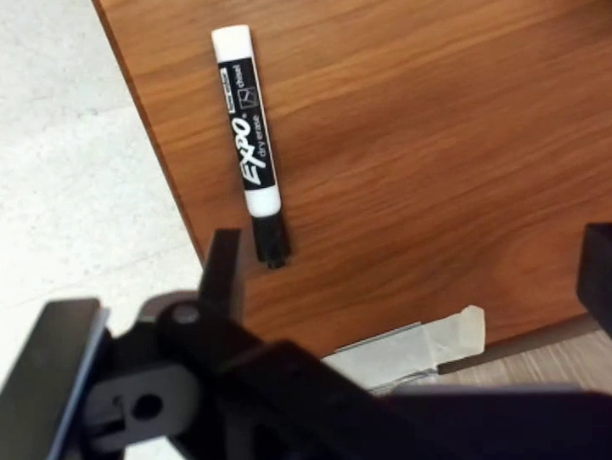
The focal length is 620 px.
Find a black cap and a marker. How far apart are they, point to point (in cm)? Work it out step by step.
Black cap: pixel (270, 231), depth ~ 30.1 cm
Marker: pixel (233, 44), depth ~ 28.6 cm
Difference in the image plane ~ 8.9 cm
Depth difference = 30.1 - 28.6 = 1.5 cm
Distance = sqrt(difference in the image plane**2 + depth difference**2) = sqrt(8.9**2 + 1.5**2) = 9.0 cm
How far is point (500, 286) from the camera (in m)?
0.317
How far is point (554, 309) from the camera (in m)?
0.317
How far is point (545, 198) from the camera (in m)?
0.308
